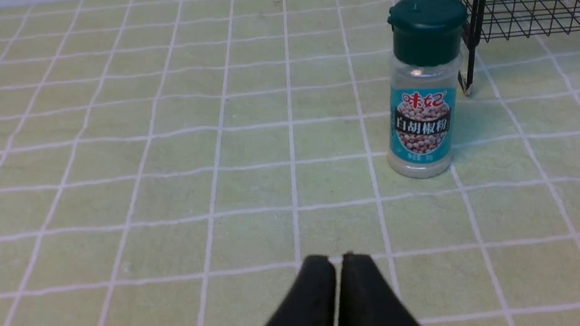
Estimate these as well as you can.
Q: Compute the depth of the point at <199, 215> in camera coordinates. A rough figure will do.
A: 13 in
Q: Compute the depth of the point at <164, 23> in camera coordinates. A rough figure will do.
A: 20 in
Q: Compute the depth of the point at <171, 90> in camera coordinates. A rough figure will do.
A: 17 in
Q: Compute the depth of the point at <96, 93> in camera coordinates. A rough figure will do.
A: 17 in
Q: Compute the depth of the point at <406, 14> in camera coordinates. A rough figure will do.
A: 11 in
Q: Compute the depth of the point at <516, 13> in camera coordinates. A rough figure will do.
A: 18 in
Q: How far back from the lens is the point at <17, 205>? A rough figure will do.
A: 14 in
